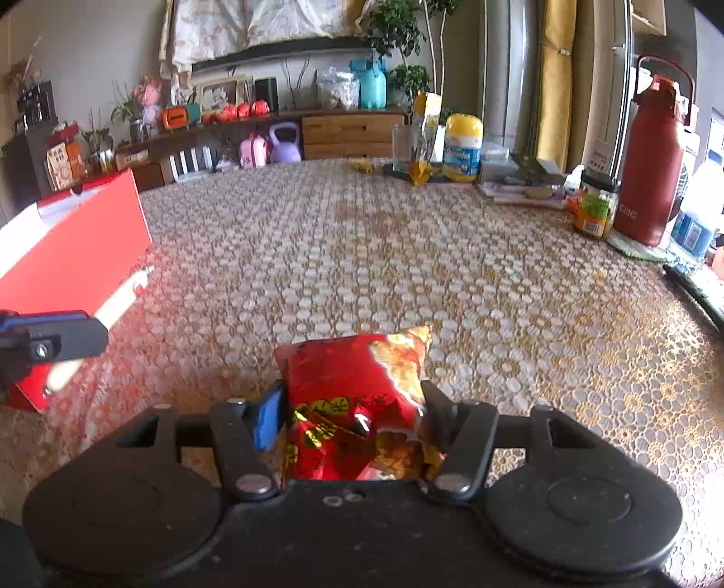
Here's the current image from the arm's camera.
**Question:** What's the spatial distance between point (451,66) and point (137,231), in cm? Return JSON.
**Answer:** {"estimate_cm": 171.6}

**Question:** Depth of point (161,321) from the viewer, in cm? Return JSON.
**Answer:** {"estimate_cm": 26.3}

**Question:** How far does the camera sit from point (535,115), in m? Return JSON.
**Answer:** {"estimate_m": 1.225}

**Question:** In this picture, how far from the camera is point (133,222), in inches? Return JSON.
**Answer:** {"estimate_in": 13.2}

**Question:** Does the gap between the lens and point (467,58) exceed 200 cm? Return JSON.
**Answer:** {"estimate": false}

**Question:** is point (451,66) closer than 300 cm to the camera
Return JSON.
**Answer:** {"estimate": true}

